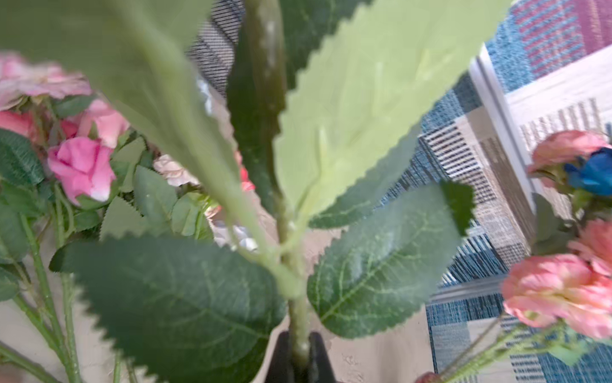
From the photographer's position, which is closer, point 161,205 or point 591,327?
point 591,327

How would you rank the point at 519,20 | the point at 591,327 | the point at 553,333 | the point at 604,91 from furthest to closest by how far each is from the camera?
the point at 604,91 → the point at 519,20 → the point at 553,333 → the point at 591,327

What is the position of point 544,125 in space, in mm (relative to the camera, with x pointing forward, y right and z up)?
(521, 434, 112)

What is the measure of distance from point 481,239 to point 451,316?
289 millimetres

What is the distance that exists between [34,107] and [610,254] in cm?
50.1

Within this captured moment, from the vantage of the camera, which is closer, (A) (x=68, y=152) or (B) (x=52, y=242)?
(A) (x=68, y=152)

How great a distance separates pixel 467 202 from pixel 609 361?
0.909 metres

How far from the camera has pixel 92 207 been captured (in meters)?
0.264

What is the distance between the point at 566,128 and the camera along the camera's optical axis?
0.516 m

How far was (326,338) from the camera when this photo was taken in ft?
1.695

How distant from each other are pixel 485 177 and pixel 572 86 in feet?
0.699

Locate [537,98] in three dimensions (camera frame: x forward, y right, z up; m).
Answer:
(0.490, 0.397, 0.149)

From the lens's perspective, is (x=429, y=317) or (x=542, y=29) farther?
(x=429, y=317)

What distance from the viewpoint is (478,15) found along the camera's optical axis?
5.5 cm

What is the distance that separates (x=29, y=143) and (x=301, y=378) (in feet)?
1.037

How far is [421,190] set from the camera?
0.268 feet

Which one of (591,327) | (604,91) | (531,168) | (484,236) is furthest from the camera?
(484,236)

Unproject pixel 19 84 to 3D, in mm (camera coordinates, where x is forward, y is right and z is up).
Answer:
(228, -232, 81)

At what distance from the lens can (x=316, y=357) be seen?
83 millimetres

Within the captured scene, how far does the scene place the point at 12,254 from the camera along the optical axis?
0.237 meters

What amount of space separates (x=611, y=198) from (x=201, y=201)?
415mm

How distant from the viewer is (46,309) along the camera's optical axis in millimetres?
253

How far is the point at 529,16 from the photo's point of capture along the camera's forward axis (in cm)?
41.0
